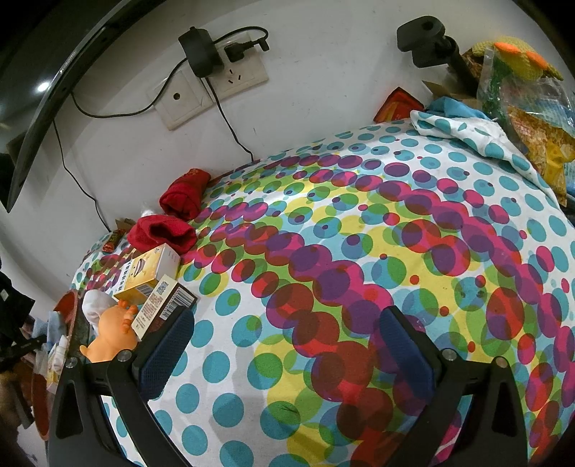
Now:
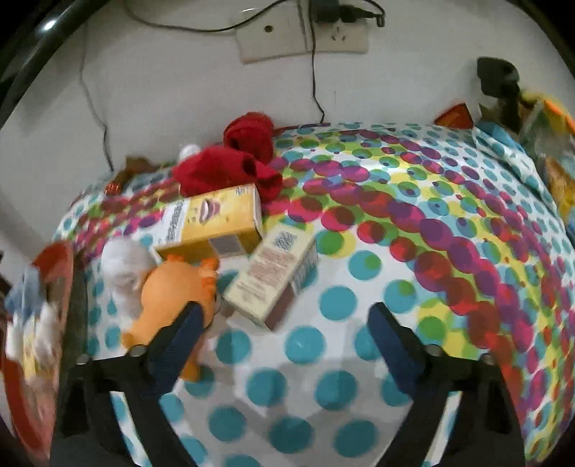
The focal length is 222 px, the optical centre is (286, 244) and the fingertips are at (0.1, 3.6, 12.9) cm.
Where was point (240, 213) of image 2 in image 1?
[151, 269]
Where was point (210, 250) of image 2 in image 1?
[141, 295]
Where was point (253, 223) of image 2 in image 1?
[154, 276]
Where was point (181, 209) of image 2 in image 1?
[128, 267]
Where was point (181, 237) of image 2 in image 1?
[124, 288]
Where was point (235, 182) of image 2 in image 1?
[159, 242]
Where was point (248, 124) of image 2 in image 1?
[173, 188]
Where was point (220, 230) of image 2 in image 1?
[140, 282]
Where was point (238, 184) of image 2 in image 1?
[160, 244]
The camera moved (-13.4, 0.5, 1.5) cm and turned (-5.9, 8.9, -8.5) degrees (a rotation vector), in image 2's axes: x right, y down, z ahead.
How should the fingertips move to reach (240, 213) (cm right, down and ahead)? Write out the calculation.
In image 1: (151, 269)
Lens distortion: too large to triangulate
Depth ≈ 15.8 cm
Right of the camera = (x − centre x) × depth / focal length = (240 − 286) × 15.8 / 222 = -3.3 cm
Down from the camera = (y − centre y) × depth / focal length = (213 − 244) × 15.8 / 222 = -2.2 cm
Offset = (right, down, depth) − fingertips = (-3.3, -2.2, 15.8) − (0.1, 3.6, 12.9) = (-3.4, -5.8, 2.9) cm
Between the fingers? no
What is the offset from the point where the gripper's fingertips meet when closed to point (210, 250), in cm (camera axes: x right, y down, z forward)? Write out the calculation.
In image 1: (141, 295)
Lens distortion: too large to triangulate
Depth ≈ 16.0 cm
Right of the camera ≈ -5.8 cm
Down from the camera ≈ 0.4 cm
Offset = (right, down, depth) − fingertips = (-5.8, 0.4, 16.0) − (0.1, 3.6, 12.9) = (-5.9, -3.2, 3.1) cm
Between the fingers? no
